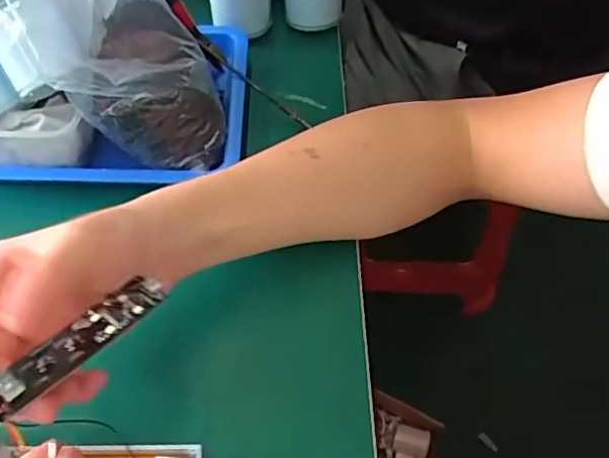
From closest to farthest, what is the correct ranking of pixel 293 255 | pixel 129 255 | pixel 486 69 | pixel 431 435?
1. pixel 129 255
2. pixel 293 255
3. pixel 486 69
4. pixel 431 435

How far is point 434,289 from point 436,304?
0.095ft

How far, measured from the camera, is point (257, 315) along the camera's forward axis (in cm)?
35.8

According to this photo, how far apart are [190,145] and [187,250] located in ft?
0.349

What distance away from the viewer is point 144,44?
38.5 cm

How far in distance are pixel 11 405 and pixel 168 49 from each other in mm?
261

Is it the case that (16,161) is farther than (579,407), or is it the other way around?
(579,407)

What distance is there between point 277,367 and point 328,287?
0.063 metres

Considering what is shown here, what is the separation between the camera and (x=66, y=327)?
25.7 centimetres

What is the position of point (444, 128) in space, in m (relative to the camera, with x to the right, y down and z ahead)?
(0.090, -0.066, 0.388)

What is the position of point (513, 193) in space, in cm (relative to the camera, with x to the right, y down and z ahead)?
(13.4, -2.3, 38.6)

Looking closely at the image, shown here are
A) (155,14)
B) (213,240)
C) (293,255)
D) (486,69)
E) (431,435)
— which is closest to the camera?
(213,240)

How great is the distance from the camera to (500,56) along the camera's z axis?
67.9 cm

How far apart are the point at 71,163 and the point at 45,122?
0.119 feet

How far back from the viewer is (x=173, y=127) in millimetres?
375

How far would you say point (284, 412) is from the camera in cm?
33.6

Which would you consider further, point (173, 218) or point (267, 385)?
point (267, 385)

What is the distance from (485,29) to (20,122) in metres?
0.505

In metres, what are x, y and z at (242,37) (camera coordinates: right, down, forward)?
(-0.053, -0.157, 0.472)

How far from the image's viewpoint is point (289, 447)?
0.322 metres

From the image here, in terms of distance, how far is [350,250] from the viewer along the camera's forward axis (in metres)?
0.385

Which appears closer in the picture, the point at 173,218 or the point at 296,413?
the point at 173,218

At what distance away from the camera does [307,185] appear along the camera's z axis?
35.5cm
